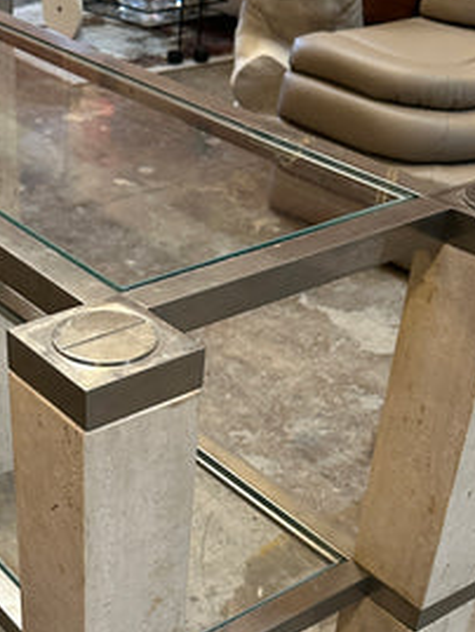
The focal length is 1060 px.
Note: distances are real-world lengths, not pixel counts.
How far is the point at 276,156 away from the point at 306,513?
0.43 meters

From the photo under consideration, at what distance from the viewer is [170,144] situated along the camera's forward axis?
117 cm

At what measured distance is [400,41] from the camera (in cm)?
328

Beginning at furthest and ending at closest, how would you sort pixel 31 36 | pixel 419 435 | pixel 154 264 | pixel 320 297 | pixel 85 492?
1. pixel 320 297
2. pixel 31 36
3. pixel 419 435
4. pixel 154 264
5. pixel 85 492

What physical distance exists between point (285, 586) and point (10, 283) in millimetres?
504

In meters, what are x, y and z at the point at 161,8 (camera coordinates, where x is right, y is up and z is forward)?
(-0.37, 1.41, 5.15)

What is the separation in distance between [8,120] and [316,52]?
2071 mm

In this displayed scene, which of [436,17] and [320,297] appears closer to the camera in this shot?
[320,297]

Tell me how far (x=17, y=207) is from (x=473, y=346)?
436 mm

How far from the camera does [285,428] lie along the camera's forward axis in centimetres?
227

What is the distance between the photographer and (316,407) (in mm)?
2362

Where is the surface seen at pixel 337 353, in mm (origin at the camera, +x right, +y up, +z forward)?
(235, -94, 2592)

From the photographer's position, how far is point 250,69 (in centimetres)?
389

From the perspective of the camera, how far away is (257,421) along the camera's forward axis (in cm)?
229

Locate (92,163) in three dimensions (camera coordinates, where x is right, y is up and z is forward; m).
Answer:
(-0.15, 0.16, 1.14)

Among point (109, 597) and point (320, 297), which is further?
point (320, 297)

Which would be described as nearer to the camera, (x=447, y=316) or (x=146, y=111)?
(x=447, y=316)

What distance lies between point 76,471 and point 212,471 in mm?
624

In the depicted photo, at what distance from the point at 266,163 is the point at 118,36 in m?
4.08

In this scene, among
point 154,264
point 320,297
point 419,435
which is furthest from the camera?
point 320,297

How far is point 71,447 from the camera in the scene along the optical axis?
722mm

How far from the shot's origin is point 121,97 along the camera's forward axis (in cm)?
129

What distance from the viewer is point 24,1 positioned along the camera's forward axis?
17.5 feet
